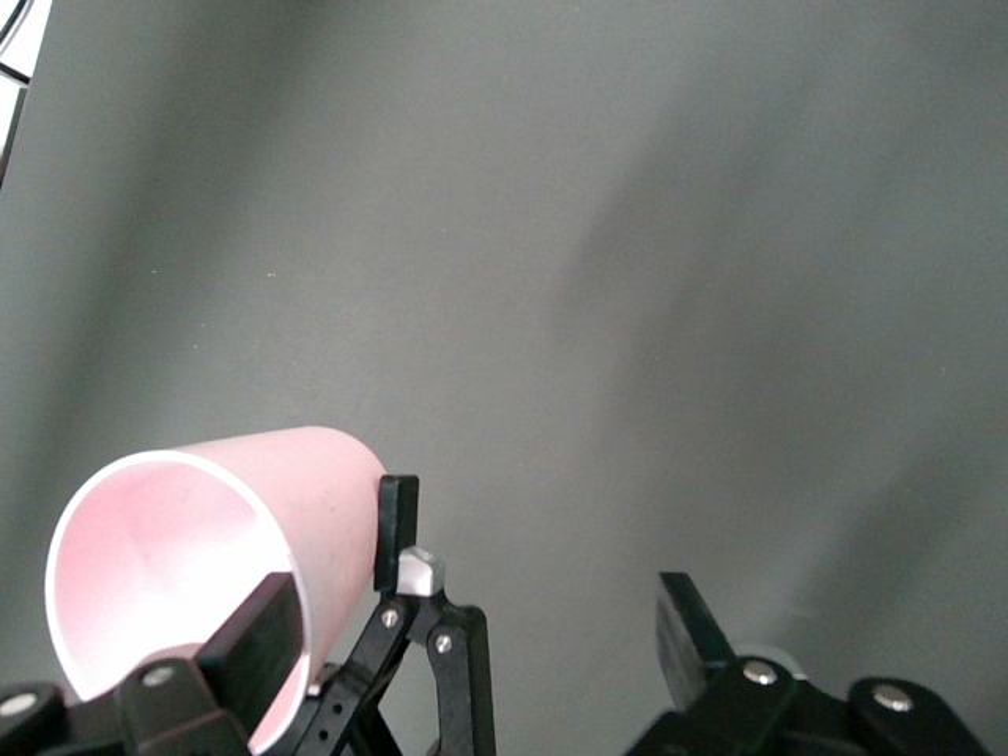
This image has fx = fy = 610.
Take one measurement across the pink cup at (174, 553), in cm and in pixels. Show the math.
True size ≈ 8.2 cm
Edges: (62, 518), (352, 609)
Size in the image = √((352 − 62)² + (609 − 518)²) = 304 px
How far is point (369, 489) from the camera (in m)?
0.197
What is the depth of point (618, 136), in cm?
49.5
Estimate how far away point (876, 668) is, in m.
0.603
